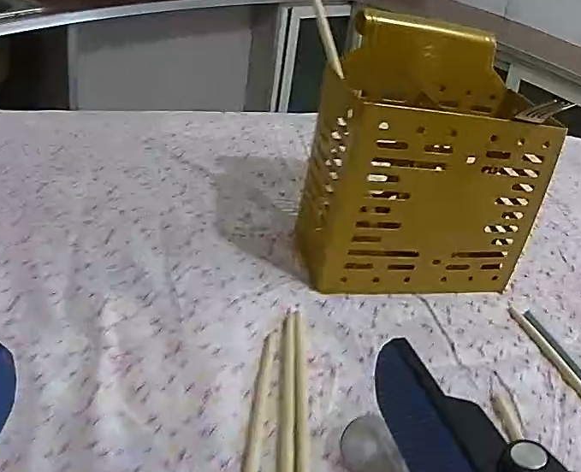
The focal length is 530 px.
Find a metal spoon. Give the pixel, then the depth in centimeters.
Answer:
[364,448], 23.9 centimeters

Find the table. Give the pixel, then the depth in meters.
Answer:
(39, 247), 0.317 meters

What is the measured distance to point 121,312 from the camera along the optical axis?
289mm

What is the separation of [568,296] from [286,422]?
26.3 centimetres

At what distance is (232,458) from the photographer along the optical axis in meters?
0.23

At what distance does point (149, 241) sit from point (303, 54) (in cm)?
120.4

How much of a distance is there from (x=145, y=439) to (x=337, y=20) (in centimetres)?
144.3

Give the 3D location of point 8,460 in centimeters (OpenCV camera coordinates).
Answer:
(-12.1, 10.3, 19.7)

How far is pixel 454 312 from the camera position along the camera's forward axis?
0.34m

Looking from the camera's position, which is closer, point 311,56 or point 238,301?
point 238,301

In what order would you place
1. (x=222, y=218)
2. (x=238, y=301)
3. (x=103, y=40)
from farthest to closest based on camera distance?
1. (x=103, y=40)
2. (x=222, y=218)
3. (x=238, y=301)

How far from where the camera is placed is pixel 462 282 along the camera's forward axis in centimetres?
36.1

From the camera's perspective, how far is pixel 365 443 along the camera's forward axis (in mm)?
241

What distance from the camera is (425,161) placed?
297 millimetres

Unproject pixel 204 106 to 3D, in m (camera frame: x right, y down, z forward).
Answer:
(-0.219, -0.336, 1.328)

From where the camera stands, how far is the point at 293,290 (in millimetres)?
333

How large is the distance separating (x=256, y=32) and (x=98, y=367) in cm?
122.8

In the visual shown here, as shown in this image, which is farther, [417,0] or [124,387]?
[417,0]

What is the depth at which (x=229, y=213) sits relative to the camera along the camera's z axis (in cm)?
38.9
